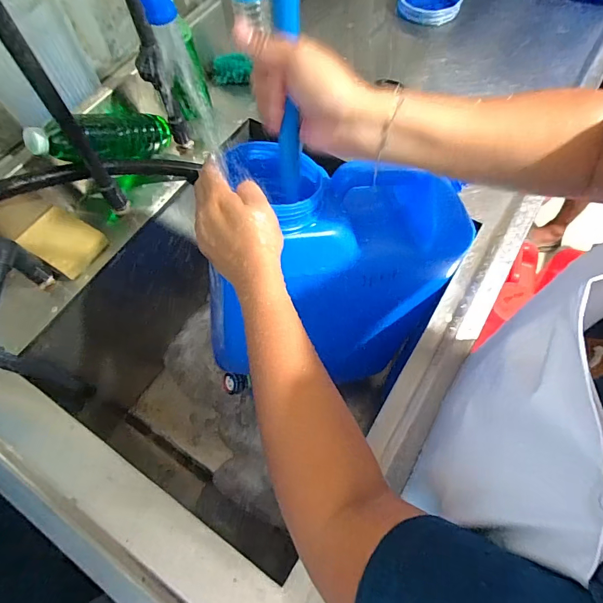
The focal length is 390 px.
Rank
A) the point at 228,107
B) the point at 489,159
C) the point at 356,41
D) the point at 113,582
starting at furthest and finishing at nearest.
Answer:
the point at 356,41 → the point at 228,107 → the point at 113,582 → the point at 489,159

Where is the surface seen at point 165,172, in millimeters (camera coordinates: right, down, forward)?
(-206, -196, 594)

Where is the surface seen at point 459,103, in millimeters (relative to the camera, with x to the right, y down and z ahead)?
(129, -162, 321)

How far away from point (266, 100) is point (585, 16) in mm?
831

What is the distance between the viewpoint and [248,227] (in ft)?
1.12

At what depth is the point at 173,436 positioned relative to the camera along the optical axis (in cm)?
76.5

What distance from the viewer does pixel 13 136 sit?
0.60 m

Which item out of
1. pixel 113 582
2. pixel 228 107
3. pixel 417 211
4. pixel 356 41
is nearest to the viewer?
pixel 113 582

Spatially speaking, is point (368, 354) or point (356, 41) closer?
point (368, 354)

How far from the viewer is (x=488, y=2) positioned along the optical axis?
30.79 inches

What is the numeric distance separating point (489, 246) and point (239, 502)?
580mm

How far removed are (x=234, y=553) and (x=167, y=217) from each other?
1.594 ft

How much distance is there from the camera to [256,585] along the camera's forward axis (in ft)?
1.27

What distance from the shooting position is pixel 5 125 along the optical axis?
1.971ft

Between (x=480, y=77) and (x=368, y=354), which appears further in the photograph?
(x=480, y=77)

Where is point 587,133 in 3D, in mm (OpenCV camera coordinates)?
(224, -132, 307)

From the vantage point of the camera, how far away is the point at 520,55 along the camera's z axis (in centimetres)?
72.2

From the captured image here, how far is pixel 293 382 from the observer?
29.5 cm

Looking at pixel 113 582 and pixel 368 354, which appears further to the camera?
pixel 368 354

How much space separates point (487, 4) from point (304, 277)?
2.488 ft

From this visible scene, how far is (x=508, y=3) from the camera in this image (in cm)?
77.9

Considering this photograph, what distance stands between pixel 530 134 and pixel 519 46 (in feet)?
1.89

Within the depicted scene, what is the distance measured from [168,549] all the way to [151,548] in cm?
1.8
